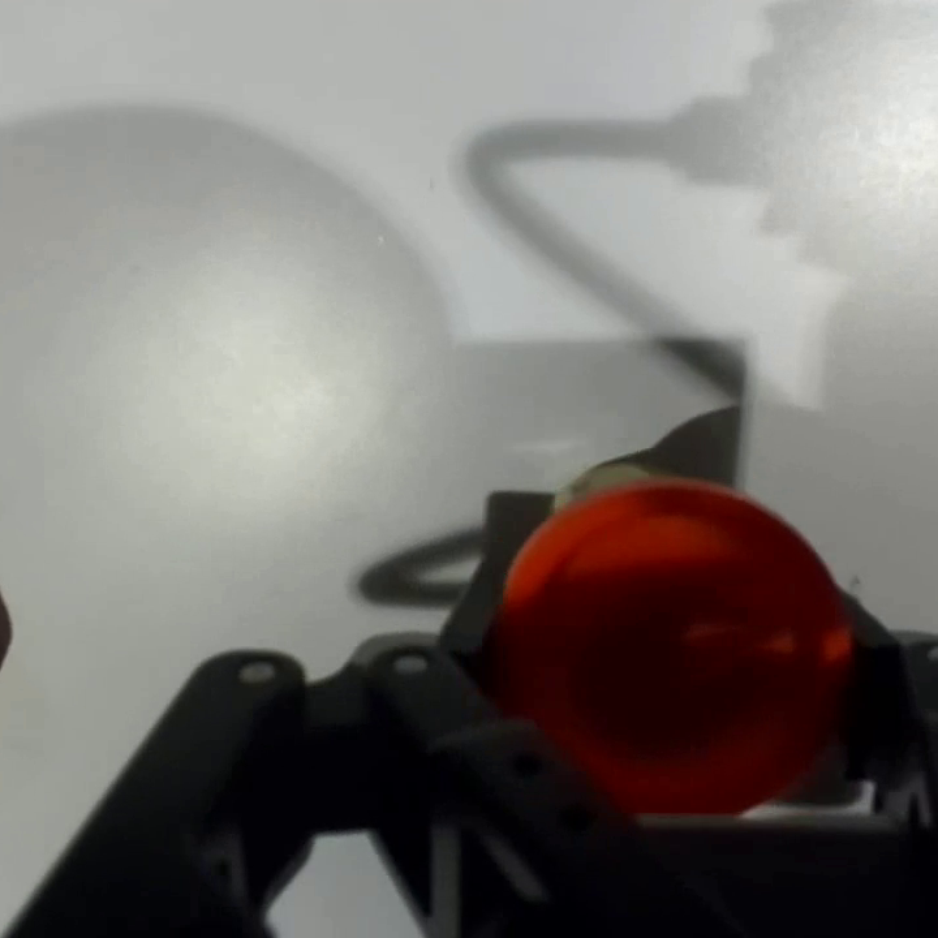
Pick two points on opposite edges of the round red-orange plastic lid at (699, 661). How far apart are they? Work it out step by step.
Physical size ≈ 5.2 cm
Edges: (539, 529), (816, 758)
Apparent size = √((816 − 539)² + (758 − 529)²) = 359 px
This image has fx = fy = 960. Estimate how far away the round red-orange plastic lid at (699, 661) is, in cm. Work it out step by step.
Distance = focal length × physical size / apparent size = 960 × 5.2 / 359 = 13.9 cm
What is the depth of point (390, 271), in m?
0.19
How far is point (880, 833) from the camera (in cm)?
9.6
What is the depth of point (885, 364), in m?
0.18
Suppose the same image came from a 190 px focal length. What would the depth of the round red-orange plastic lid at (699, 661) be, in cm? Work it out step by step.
Distance = focal length × physical size / apparent size = 190 × 5.2 / 359 = 2.8 cm
